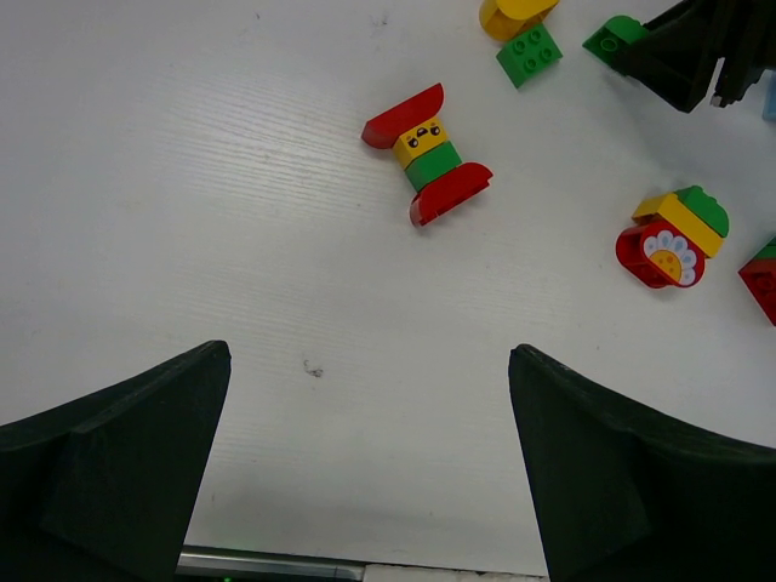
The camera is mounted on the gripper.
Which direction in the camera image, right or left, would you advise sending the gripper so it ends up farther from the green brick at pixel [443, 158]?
Left

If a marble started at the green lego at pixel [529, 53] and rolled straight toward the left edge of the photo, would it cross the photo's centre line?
Yes

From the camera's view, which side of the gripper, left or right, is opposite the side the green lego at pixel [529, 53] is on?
Left

